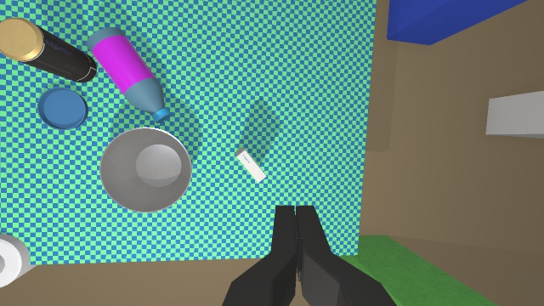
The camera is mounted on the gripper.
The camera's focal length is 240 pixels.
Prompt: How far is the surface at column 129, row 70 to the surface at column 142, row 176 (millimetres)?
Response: approximately 189 millimeters

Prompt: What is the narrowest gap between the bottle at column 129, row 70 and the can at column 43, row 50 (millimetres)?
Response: approximately 11 millimeters

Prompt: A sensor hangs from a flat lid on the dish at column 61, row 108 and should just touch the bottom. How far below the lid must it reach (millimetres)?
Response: approximately 10 millimeters

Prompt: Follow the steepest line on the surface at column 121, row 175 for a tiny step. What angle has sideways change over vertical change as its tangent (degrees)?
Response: approximately 26°

